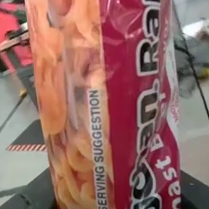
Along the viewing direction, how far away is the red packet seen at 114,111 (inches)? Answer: Approximately 2.5 inches.
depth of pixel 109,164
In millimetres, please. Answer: Roughly 64 millimetres.
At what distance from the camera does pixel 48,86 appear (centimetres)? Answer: It's roughly 6.6 centimetres from the lens.
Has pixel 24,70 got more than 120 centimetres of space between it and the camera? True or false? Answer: true
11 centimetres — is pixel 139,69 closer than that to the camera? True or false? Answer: true
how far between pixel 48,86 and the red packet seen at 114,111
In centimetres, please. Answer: Estimated: 1.7 centimetres.
